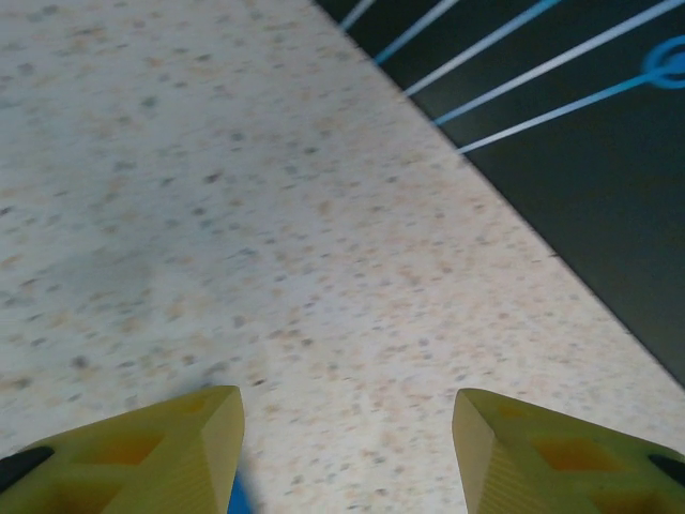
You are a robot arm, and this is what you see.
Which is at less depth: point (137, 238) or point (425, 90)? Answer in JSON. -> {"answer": "point (137, 238)"}
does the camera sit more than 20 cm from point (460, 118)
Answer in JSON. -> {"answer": false}
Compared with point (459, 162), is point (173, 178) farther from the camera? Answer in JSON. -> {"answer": false}
